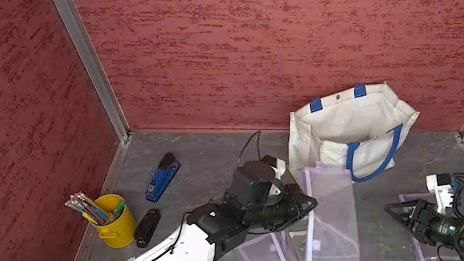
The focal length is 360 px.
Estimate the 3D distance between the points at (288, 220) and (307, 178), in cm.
13.5
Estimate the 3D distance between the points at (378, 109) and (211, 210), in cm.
69.5
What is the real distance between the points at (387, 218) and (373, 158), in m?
0.18
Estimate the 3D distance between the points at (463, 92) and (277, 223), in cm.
81.9
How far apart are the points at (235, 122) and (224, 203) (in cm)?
66.5
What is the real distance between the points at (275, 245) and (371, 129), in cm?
51.4
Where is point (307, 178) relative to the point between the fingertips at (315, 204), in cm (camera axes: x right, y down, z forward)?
-1.4, -5.3, 2.2
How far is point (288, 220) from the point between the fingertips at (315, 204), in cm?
10.3
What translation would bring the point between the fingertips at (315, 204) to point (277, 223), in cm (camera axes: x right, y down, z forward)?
-7.9, 2.6, -8.6
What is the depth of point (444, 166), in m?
1.15
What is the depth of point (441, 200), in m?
0.73
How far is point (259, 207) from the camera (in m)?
0.64
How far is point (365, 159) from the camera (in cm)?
100.1
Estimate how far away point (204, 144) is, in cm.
120.1
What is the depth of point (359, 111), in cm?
107.3
